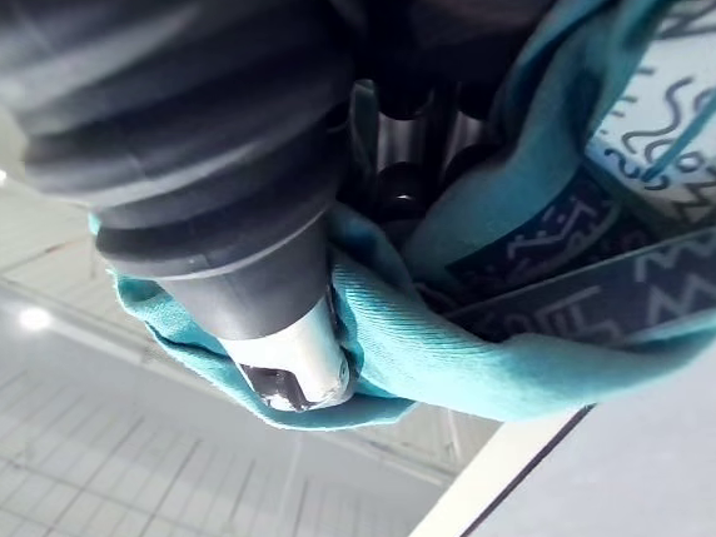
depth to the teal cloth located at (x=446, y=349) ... 70 mm
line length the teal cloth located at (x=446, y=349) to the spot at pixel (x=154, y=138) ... 57 mm
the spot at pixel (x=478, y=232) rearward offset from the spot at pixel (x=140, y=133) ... 31 mm
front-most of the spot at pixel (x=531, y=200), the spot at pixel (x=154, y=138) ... The spot at pixel (x=154, y=138)
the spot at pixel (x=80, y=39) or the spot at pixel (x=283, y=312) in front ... The spot at pixel (x=80, y=39)
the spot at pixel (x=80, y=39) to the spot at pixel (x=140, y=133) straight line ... 11 mm
